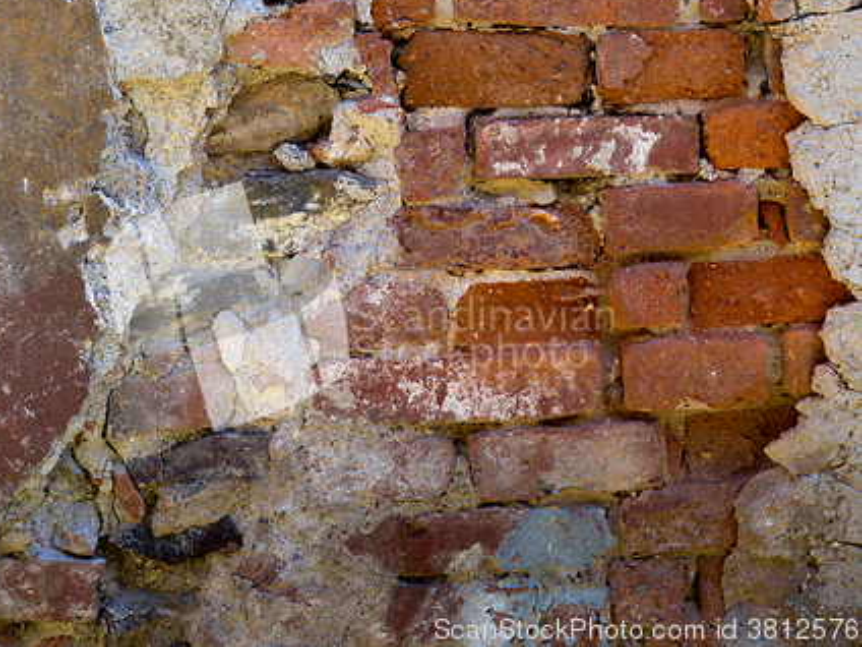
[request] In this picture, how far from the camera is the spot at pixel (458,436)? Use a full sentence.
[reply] The depth of the spot at pixel (458,436) is 934 millimeters.
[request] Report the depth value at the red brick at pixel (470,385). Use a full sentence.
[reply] Measured from the camera, the red brick at pixel (470,385) is 916 millimeters away.
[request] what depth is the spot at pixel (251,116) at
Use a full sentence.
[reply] From where the picture was taken, the spot at pixel (251,116) is about 905 millimeters away.
